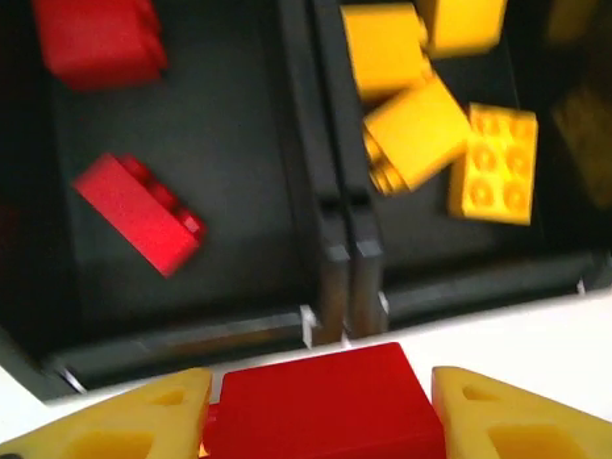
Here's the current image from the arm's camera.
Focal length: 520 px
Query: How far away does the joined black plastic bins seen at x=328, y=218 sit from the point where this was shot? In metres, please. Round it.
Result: 0.17 meters
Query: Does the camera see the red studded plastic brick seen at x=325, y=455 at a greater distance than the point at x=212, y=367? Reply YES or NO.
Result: NO
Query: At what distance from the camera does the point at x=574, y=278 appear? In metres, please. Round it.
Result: 0.21 meters
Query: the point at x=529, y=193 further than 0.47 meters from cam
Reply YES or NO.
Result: NO
